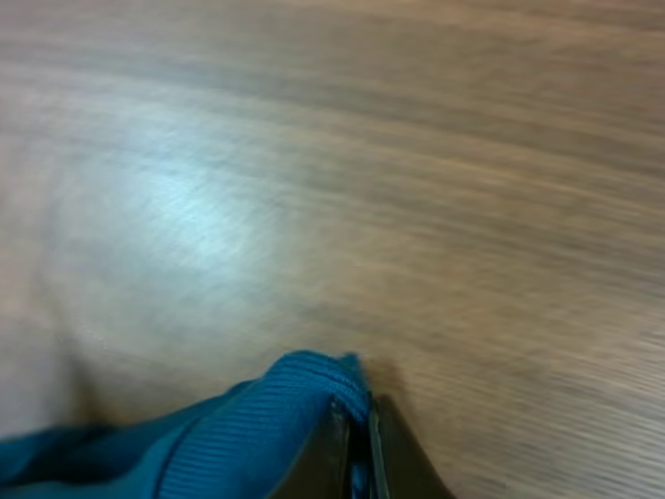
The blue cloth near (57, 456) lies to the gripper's left.
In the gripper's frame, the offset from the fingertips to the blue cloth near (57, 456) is 15.3 cm left, 11.2 cm down and 8.3 cm forward.
